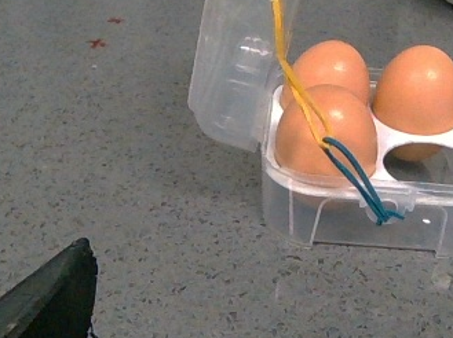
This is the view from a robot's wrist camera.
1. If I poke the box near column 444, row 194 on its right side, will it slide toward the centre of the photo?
Yes.
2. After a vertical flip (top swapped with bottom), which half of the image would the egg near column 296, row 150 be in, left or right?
Right.
